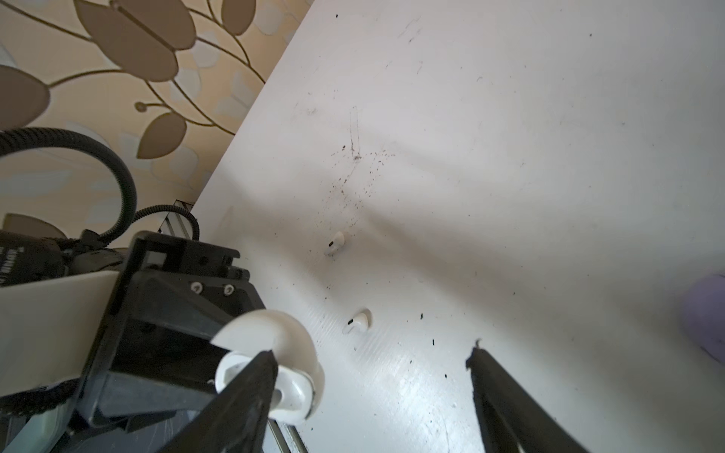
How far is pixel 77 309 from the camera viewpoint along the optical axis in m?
0.126

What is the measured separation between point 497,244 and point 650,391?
0.377 feet

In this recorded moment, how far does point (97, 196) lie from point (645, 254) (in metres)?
0.776

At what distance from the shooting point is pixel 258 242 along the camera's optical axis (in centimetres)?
38.3

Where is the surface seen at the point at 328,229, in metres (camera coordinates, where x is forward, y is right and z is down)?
(0.318, -0.054, 0.011)

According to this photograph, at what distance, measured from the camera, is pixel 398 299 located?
0.803 feet

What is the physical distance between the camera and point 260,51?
0.564 metres

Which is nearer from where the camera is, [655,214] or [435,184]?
[655,214]

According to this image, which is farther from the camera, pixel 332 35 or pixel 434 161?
pixel 332 35

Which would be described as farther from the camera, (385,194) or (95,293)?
(385,194)

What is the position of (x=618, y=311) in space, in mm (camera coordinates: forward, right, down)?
(166, 161, 56)

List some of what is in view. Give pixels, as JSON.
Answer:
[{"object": "lavender round case", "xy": [706, 313]}]

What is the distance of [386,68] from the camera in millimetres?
352

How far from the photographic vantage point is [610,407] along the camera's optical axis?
0.155 m

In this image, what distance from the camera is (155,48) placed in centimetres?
45.3

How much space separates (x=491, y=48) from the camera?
27.5 cm

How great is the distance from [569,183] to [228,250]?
0.267 metres

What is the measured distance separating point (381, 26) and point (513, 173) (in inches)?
12.15
